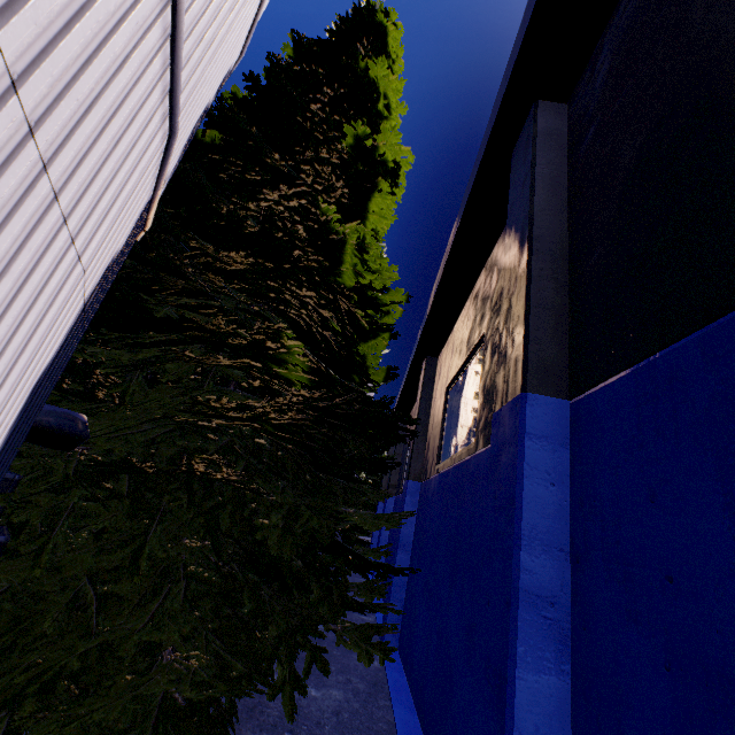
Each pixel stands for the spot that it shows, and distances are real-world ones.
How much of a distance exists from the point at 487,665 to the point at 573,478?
196cm

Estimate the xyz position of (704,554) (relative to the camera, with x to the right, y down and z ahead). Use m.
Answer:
(1.92, 1.07, 2.10)

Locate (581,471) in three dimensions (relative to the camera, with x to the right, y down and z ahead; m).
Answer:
(2.01, 0.98, 3.46)

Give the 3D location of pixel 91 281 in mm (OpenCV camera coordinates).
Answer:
(-1963, -608, 2611)

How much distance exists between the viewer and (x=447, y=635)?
6590mm

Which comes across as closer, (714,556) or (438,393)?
(714,556)

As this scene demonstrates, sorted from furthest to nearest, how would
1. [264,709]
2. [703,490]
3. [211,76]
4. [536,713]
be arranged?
[264,709]
[211,76]
[536,713]
[703,490]

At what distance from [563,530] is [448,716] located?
179 inches

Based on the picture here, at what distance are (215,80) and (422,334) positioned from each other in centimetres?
1045

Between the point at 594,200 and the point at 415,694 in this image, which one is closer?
the point at 594,200

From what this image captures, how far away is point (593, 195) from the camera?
4312mm

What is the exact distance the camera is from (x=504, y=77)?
6.07 m

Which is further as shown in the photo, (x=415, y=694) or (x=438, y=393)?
(x=438, y=393)

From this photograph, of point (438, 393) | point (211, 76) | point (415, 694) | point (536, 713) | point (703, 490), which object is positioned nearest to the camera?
point (703, 490)

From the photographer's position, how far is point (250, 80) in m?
6.84

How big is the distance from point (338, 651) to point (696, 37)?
13298mm

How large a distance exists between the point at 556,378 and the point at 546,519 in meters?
1.48

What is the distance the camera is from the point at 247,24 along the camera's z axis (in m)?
4.32

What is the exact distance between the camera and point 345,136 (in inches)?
315

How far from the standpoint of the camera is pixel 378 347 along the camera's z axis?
9203mm

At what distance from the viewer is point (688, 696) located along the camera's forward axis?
2.03m

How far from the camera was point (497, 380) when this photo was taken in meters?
4.90

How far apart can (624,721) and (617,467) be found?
5.42ft
